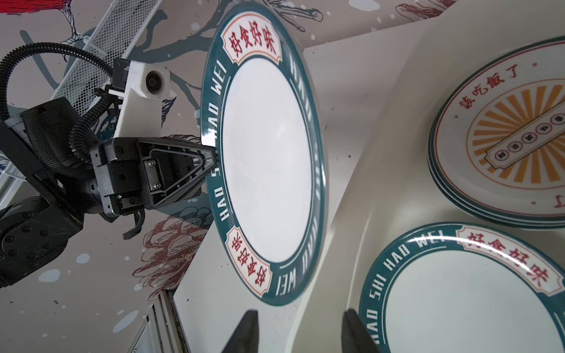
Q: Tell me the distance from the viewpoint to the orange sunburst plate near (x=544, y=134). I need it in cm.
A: 21.4 cm
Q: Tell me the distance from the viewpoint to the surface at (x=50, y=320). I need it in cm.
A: 58.6 cm
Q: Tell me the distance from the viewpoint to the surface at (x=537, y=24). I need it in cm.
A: 23.7 cm
